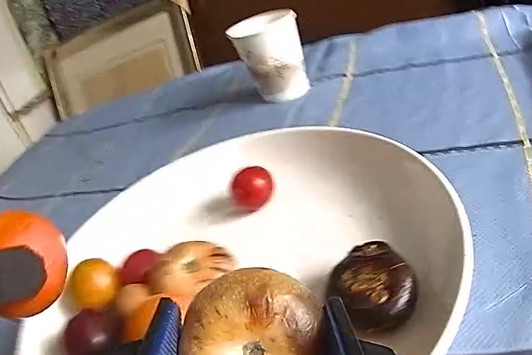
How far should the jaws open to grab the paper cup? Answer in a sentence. My estimate is 6.1 centimeters.
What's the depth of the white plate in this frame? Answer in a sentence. Its depth is about 26.8 centimeters.
